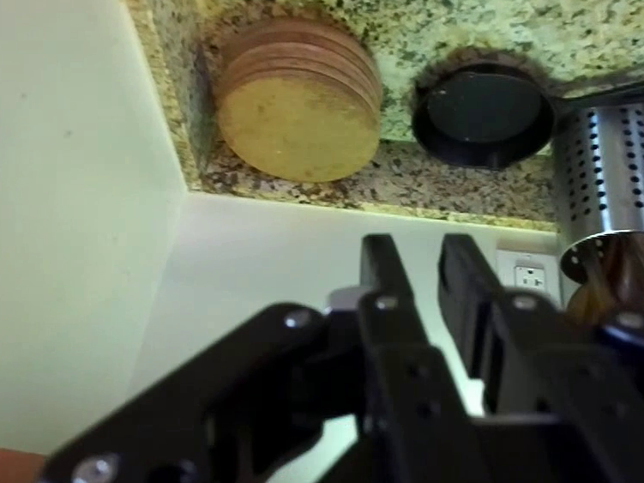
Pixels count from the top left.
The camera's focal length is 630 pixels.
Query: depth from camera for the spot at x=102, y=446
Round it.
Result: 9 cm
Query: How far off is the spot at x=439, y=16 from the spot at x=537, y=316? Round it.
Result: 56 cm
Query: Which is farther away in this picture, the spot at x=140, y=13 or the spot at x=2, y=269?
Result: The spot at x=140, y=13
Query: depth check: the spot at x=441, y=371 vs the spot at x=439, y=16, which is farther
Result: The spot at x=439, y=16
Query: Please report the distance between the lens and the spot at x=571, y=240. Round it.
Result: 63 cm
